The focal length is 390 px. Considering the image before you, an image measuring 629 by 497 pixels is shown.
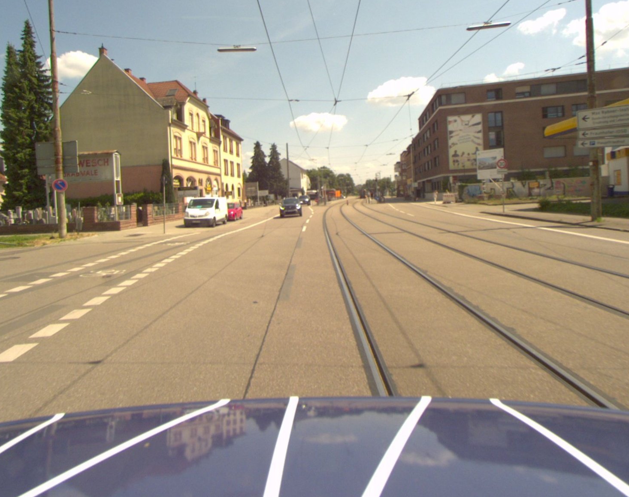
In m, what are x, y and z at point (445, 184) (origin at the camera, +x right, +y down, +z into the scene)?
(19.81, -10.01, 60.45)

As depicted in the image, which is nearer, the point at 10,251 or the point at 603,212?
the point at 10,251

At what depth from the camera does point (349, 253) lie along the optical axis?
37.3ft

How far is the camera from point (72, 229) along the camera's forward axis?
2131 cm

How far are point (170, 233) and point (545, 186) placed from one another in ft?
114

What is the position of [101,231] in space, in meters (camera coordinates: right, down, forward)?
(-12.00, -1.01, 21.30)

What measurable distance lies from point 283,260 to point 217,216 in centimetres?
1589

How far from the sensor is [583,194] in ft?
116

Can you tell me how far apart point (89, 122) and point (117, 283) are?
35.0 meters

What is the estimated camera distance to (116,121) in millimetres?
35300

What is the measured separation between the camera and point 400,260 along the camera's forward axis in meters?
9.97

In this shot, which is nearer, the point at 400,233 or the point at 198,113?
the point at 400,233

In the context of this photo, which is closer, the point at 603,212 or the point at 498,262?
the point at 498,262

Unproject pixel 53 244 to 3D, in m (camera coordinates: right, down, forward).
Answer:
(-11.22, -0.21, 16.22)

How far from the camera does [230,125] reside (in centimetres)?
5657

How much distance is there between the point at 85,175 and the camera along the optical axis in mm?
21609

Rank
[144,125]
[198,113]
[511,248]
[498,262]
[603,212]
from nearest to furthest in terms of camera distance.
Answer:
[498,262] → [511,248] → [603,212] → [144,125] → [198,113]

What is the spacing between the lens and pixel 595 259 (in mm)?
9190

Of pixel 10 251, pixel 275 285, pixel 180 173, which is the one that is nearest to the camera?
pixel 275 285

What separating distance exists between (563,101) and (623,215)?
49.0 m

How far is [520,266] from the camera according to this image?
8583mm

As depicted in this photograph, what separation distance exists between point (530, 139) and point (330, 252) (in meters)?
58.2

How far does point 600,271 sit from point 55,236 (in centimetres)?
2163
